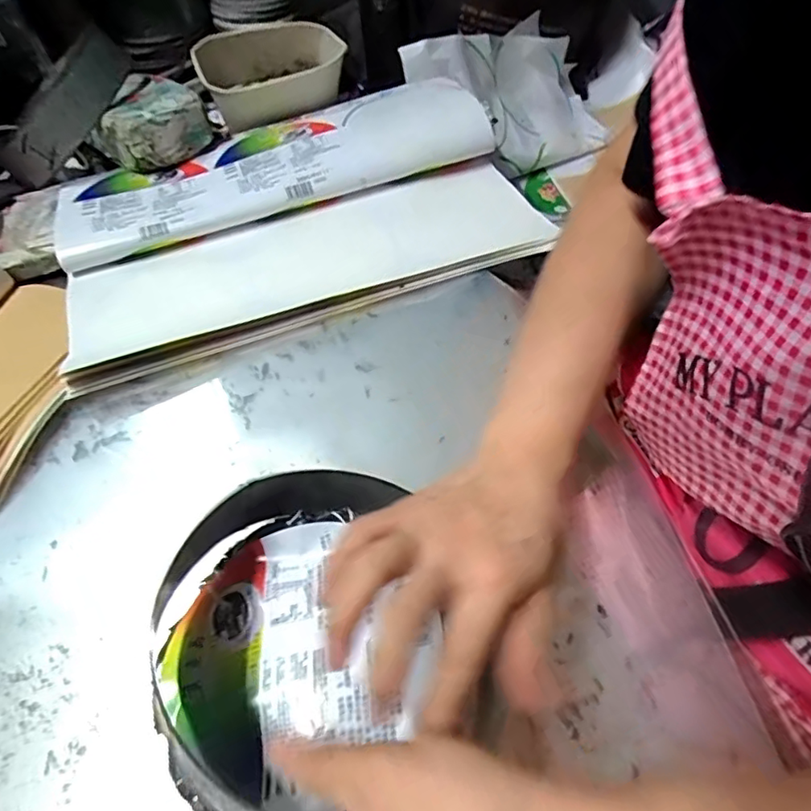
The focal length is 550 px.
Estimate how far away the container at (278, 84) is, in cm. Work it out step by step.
Opposite edges: (202, 85), (346, 45)
True size ≈ 18.9 cm
Size in pixels = √((346 − 202)² + (85 − 45)²) = 149 px
Distance from the camera = focal length × true size / size in pixels = 550 × 18.9 / 149 = 69.8 cm
